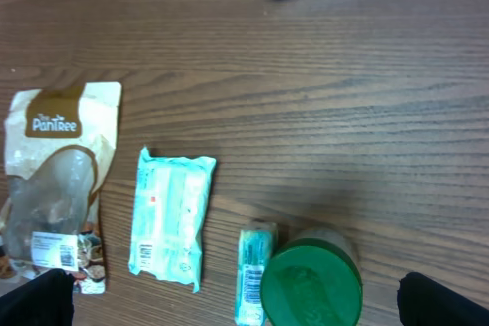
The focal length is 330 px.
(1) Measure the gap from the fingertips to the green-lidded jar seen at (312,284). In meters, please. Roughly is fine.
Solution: 0.12 metres
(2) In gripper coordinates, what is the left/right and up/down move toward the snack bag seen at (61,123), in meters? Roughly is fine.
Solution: left by 0.20 metres, then down by 0.03 metres
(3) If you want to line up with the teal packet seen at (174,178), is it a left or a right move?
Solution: left
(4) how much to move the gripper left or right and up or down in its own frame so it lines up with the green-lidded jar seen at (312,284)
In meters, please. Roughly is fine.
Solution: right by 0.04 metres, then down by 0.08 metres
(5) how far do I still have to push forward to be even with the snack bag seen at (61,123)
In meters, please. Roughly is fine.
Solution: 0.27 metres
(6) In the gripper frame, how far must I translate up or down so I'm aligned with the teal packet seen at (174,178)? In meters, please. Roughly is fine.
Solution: down by 0.06 metres
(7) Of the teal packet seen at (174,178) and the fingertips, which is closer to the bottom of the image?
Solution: the fingertips
